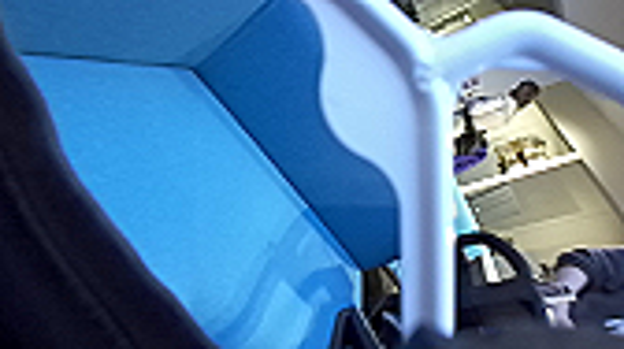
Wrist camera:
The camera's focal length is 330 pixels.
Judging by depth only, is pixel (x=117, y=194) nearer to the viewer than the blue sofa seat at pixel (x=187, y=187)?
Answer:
Yep.
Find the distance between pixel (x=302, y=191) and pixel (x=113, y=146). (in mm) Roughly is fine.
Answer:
The 3D distance between pixel (x=302, y=191) and pixel (x=113, y=146) comes to 518 millimeters.
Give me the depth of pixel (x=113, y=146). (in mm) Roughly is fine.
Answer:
Pixel (x=113, y=146) sits 526 millimeters from the camera.
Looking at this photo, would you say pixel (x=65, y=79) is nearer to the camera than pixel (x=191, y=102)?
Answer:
Yep.
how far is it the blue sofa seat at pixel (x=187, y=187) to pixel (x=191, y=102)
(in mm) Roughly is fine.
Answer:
A string stretched from the blue sofa seat at pixel (x=187, y=187) to pixel (x=191, y=102) would measure 209 millimeters.
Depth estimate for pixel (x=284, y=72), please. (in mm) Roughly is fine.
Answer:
As far as I can tell, pixel (x=284, y=72) is 764 millimeters from the camera.
